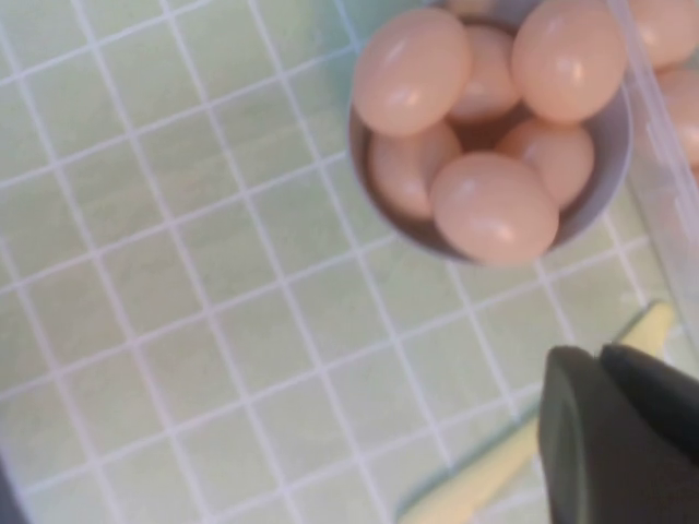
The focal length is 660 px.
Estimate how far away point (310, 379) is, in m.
0.324
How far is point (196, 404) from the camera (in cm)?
32.4
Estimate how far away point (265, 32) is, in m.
0.327
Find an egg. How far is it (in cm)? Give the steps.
Location: (569, 51)
Edges: (512, 61), (626, 61)
Span in the image = 626 - 512 = 114 px
Real span ≈ 4.4 cm
Distance = focal length × real span / span in the image = 660 × 4.4 / 114 = 25.5 cm
